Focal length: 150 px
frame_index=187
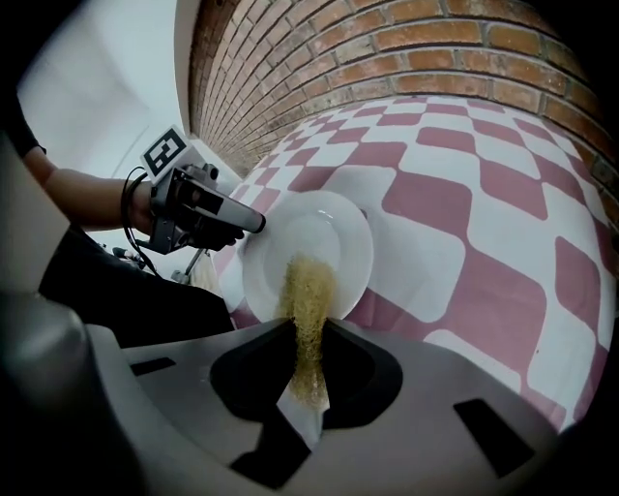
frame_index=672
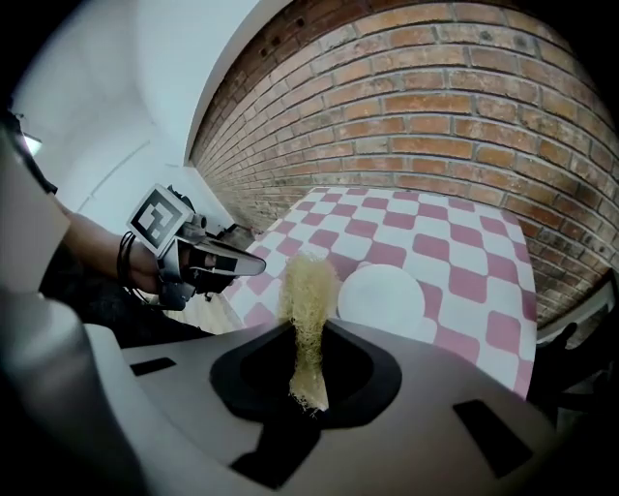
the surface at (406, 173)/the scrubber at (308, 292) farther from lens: surface at (406, 173)
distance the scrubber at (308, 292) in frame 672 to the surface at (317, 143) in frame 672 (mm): 600
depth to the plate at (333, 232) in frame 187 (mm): 149
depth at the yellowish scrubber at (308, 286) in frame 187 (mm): 96
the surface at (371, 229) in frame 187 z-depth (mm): 131
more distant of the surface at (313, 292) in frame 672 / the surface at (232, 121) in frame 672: surface at (232, 121) in frame 672
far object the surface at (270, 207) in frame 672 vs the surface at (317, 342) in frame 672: surface at (270, 207) in frame 672
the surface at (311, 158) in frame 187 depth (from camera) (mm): 270
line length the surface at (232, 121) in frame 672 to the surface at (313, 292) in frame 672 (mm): 1065
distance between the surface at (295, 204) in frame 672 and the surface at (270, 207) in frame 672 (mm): 638
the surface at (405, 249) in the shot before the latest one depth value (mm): 107
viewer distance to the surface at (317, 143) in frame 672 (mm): 509
